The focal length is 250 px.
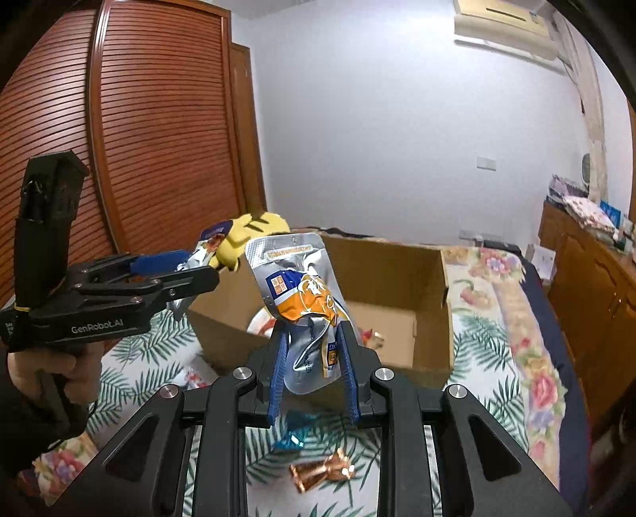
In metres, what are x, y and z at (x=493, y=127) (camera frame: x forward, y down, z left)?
(1.238, -1.020, -1.362)

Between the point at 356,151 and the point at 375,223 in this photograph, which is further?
the point at 375,223

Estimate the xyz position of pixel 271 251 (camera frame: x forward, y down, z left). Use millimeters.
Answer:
(123, -6, 20)

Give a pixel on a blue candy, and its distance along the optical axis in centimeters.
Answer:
(296, 432), 22.4 centimeters

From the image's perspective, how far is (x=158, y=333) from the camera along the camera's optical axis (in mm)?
394

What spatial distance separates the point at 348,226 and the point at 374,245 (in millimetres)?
1803

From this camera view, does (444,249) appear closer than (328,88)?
Yes

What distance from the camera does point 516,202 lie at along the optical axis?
1.409m

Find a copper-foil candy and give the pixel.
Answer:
[322,471]

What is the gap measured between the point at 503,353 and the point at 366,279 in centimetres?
27.9

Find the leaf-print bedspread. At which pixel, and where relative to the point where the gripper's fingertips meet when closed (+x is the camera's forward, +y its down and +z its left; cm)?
(159,346), offset (23.6, 11.4, 27.7)

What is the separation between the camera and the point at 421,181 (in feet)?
5.599

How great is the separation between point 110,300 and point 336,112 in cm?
203.2

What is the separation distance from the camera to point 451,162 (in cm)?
152.6

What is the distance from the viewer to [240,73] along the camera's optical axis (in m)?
1.575

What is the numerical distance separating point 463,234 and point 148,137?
217.6 centimetres

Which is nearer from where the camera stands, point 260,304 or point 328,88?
point 260,304

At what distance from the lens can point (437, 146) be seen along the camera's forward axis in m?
1.516

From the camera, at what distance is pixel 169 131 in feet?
2.424

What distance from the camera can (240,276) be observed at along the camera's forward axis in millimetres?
377
